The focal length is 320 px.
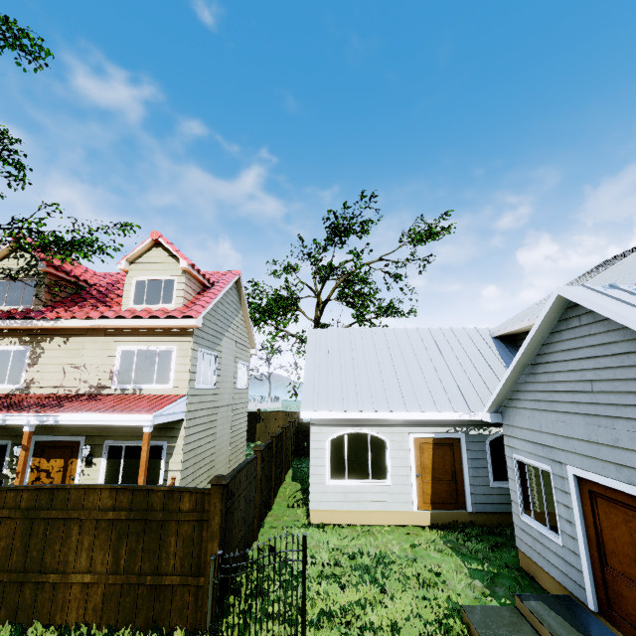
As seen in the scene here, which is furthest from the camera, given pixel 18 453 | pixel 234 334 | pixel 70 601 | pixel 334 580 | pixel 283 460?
pixel 234 334

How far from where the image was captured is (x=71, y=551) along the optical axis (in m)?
5.82

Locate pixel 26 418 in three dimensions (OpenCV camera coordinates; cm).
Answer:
(-756, 261, 824)

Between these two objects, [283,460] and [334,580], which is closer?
[334,580]

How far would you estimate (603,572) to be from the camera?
5.18 metres

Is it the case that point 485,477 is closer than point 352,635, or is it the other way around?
point 352,635

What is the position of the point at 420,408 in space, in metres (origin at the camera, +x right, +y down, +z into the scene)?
(3.20, 2.83, 9.89)

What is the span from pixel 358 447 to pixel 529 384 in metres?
5.32

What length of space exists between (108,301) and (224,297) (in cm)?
421

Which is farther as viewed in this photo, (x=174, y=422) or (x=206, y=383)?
(x=206, y=383)

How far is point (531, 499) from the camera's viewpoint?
699cm

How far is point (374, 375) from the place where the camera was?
1132 cm

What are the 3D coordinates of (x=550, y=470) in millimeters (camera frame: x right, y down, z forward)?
(4609, 3030, 6316)

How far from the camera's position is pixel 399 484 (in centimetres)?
982

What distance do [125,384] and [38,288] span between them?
4827 millimetres

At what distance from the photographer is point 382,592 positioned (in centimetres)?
677

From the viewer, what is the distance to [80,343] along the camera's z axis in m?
10.7

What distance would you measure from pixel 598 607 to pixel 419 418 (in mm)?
5043

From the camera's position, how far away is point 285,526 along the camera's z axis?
9555mm

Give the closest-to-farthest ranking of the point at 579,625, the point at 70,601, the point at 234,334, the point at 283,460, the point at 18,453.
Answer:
the point at 579,625
the point at 70,601
the point at 18,453
the point at 283,460
the point at 234,334

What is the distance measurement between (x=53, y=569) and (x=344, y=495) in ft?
22.9

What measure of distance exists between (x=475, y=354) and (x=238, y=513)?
982 cm

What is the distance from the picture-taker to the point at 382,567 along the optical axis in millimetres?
7258
